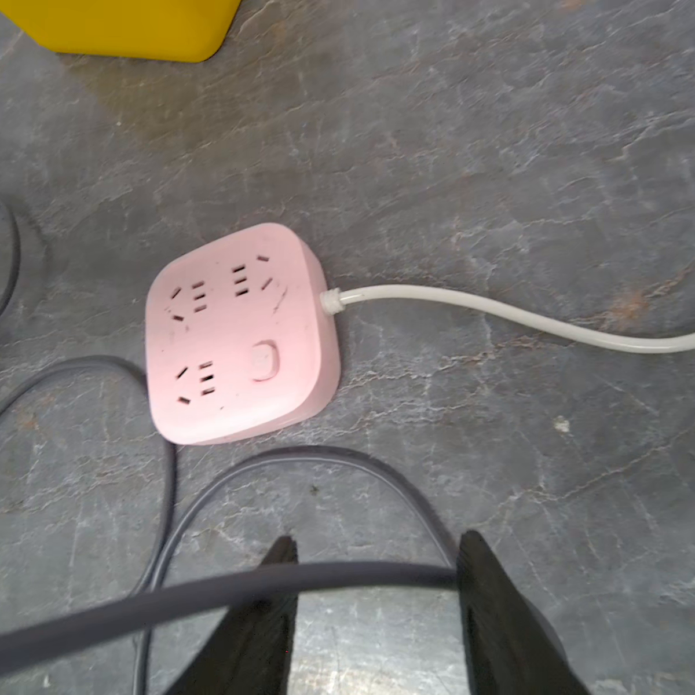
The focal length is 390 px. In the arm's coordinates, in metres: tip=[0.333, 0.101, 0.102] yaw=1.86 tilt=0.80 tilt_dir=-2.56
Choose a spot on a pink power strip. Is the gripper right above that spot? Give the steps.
Pink power strip: at (241, 331)
Spot straight below the gripper: (430, 517)
Error right in the picture ≈ -0.084 m
Error up in the picture ≈ 0.079 m
Picture right, in the arm's axes = (cos(yaw), sin(yaw)) = (cos(1.86), sin(1.86)) = (-0.285, 0.958)
Picture up, in the arm's axes = (-sin(yaw), cos(yaw)) = (-0.958, -0.285)
Move = error right · picture right + error up · picture up = -0.084 · (-0.285, 0.958) + 0.079 · (-0.958, -0.285) = (-0.052, -0.103) m
Goal = tip + move = (0.333, 0.101) + (-0.052, -0.103) = (0.281, -0.002) m
Distance to move = √((-0.052)² + (-0.103)²) = 0.115 m
Lined up (within 0.02 m)? 0.115 ≥ 0.02, so no
